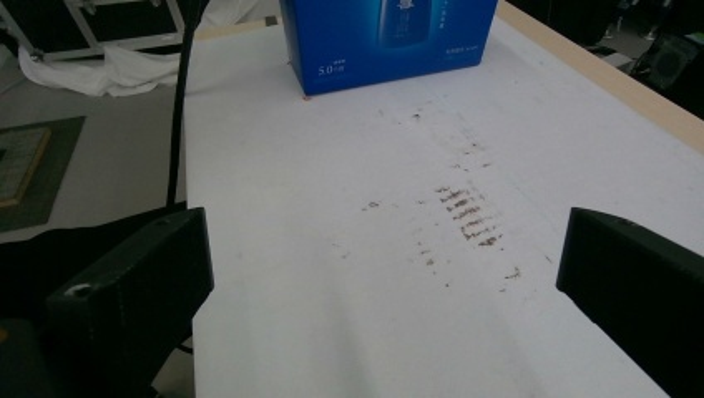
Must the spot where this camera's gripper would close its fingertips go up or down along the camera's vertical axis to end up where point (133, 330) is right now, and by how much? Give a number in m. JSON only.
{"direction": "down", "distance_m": 0.017}

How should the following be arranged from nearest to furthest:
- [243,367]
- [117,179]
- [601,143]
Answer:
[243,367]
[601,143]
[117,179]

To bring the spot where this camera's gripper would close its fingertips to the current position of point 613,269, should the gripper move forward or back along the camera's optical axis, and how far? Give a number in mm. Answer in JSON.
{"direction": "back", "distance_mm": 34}

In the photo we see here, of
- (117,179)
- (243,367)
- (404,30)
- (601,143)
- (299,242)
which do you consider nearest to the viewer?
(243,367)

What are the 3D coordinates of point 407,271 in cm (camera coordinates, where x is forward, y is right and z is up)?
(28.5, 4.4, -5.7)

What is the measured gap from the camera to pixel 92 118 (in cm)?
151.8

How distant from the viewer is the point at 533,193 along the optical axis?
336 millimetres

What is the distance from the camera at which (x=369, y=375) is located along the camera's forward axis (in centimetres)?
23.4

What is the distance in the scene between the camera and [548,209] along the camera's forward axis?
322 millimetres

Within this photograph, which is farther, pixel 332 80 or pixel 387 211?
pixel 332 80

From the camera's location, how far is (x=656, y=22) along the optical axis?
6.215 ft

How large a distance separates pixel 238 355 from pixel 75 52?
6.516 feet

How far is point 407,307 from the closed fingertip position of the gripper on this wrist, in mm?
172

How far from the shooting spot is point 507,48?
52.1 centimetres

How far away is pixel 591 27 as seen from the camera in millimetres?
1829

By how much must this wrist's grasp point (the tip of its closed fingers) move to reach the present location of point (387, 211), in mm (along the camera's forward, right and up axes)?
(213, 24, -5)

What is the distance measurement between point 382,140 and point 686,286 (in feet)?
1.110

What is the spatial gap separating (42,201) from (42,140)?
0.343 meters

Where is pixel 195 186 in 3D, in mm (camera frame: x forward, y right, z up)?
(352, -153, 12)

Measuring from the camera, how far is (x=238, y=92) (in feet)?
1.510

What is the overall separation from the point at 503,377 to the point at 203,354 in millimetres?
201

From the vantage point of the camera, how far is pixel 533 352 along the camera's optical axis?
0.241m

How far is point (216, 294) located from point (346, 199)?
0.136 metres

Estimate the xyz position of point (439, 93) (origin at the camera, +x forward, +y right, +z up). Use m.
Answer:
(0.448, 0.109, 0.130)

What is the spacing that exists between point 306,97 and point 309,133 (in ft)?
0.238

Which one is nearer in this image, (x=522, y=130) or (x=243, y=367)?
(x=243, y=367)

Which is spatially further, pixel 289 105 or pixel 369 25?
pixel 289 105
